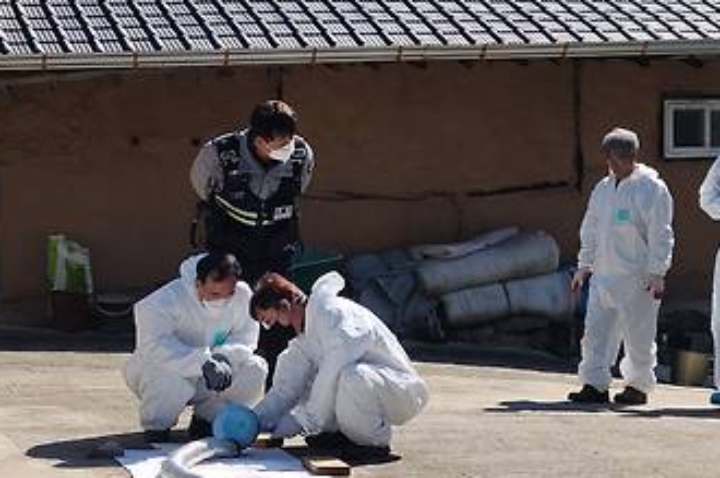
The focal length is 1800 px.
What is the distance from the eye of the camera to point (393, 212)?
1565 centimetres

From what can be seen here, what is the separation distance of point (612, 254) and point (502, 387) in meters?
1.88

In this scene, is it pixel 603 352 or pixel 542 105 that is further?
pixel 542 105

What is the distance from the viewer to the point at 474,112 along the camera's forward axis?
15.8 metres

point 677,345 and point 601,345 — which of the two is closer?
point 601,345

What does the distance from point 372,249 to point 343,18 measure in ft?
6.60

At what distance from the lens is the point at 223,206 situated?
359 inches

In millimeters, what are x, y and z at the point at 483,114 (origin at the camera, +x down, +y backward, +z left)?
(-1096, -15844, -1085)

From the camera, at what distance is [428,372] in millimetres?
13275

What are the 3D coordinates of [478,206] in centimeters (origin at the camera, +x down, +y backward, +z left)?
(-29, -1595, -105)

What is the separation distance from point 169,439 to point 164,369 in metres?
0.36

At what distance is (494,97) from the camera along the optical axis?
1587 centimetres

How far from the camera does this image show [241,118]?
14.9 m

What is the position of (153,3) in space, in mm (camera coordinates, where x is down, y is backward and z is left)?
(-1940, -14925, 1694)

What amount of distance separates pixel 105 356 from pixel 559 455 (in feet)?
17.3

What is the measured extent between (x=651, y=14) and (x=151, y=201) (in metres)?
4.80

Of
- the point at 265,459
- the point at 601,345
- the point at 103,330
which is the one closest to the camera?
the point at 265,459

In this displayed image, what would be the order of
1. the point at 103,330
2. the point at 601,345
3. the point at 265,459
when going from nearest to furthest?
the point at 265,459, the point at 601,345, the point at 103,330

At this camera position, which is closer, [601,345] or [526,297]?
[601,345]

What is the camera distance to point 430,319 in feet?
49.2

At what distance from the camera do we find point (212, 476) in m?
7.24

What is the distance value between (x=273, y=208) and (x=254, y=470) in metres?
1.99

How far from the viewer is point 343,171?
15387 mm
